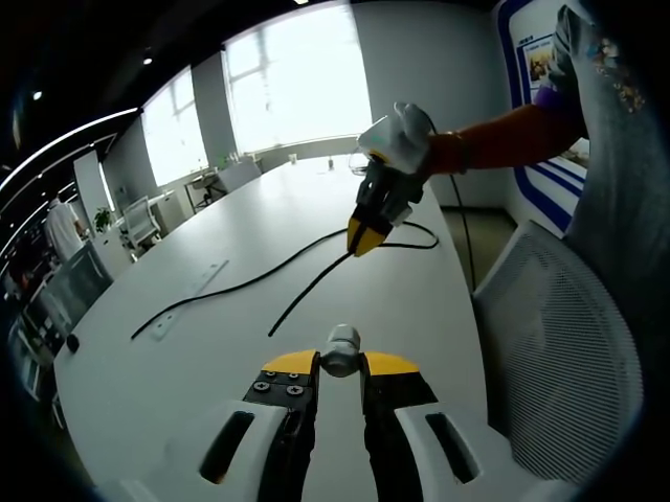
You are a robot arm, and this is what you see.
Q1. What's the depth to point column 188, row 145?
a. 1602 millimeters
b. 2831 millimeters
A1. b

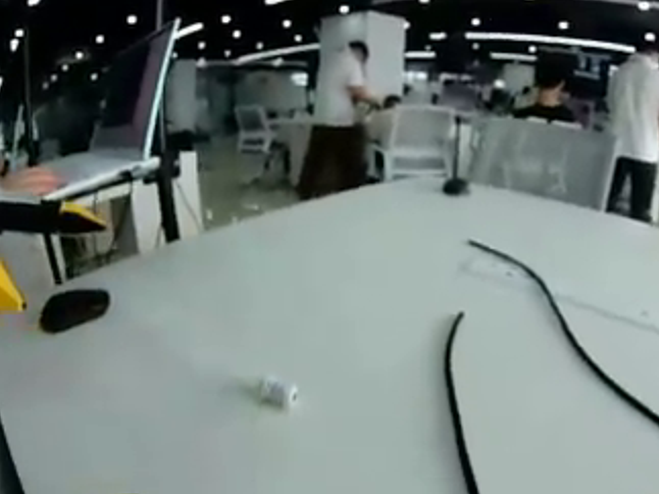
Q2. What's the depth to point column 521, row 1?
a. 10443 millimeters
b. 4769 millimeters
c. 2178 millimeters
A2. b

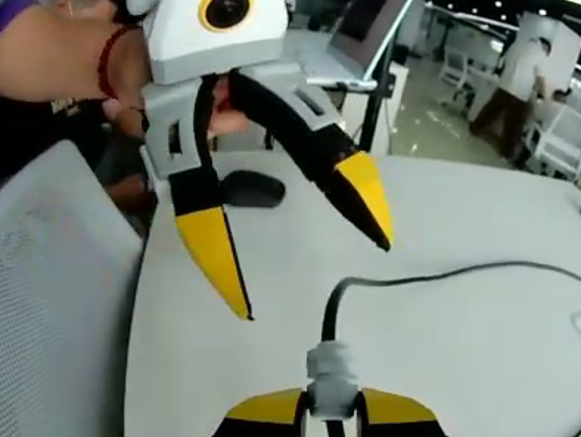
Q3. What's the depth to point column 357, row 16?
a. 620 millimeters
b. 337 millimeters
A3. a

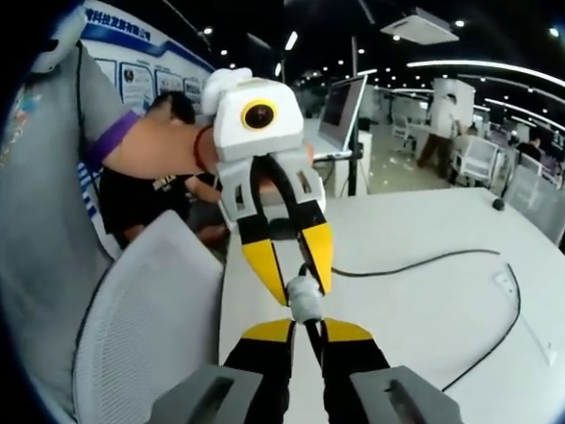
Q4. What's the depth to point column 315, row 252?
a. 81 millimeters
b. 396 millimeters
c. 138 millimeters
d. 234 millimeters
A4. c

